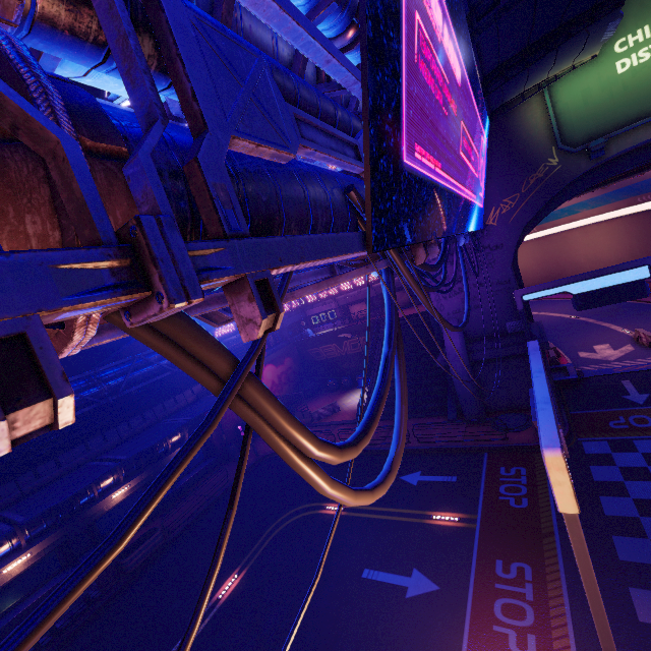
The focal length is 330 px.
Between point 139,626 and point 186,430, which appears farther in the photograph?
point 186,430

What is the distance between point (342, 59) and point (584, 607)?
46.1 feet

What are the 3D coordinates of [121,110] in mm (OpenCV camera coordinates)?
(-1307, -1379, 2086)

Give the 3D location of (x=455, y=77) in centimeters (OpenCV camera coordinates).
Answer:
(246, -469, 617)

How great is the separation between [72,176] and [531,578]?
1452 cm

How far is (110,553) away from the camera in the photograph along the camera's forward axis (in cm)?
148

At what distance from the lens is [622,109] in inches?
549

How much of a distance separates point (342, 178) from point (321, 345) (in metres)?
31.8

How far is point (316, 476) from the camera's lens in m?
3.22

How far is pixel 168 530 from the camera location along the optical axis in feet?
62.6

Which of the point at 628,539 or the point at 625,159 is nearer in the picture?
the point at 628,539

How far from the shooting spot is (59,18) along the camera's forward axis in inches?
73.1

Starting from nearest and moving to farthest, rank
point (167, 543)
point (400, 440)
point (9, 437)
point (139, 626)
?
point (9, 437) → point (400, 440) → point (139, 626) → point (167, 543)

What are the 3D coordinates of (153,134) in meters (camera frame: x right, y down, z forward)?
(-0.77, -0.85, 1.45)

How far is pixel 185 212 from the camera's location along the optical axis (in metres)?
2.12

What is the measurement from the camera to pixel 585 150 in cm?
1530

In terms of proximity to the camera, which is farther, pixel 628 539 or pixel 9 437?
pixel 628 539

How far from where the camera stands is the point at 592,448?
578 inches

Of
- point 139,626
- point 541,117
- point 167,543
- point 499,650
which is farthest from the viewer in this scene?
point 167,543

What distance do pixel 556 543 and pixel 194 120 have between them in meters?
15.3

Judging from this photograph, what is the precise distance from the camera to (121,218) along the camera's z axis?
172 cm

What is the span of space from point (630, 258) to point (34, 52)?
4412cm

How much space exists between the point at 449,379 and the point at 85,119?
21.8 meters
